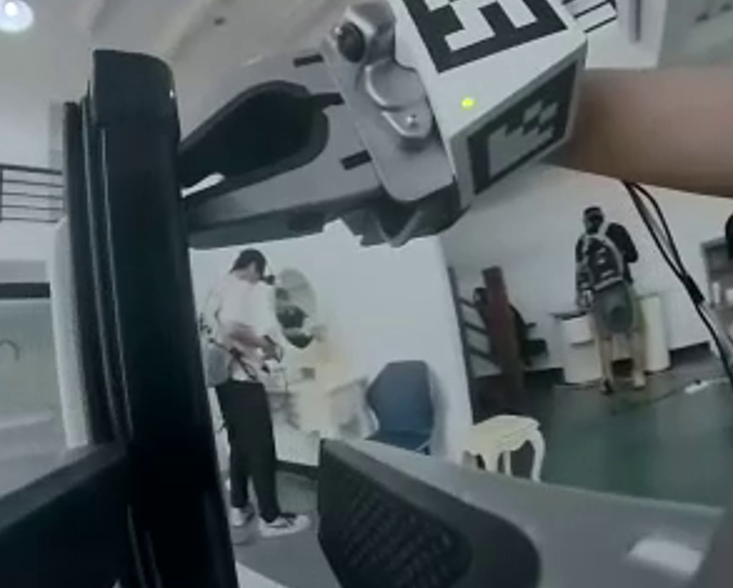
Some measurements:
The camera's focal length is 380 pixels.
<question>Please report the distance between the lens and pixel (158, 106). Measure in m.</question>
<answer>0.09</answer>
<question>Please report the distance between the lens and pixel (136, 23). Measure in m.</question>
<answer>4.18</answer>
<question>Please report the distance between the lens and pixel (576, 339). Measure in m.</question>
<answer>4.32</answer>
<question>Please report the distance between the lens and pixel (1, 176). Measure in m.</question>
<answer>3.04</answer>
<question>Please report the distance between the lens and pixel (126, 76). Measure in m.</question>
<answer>0.09</answer>
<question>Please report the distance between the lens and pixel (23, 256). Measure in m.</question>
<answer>3.27</answer>
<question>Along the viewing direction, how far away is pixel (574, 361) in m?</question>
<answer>4.34</answer>
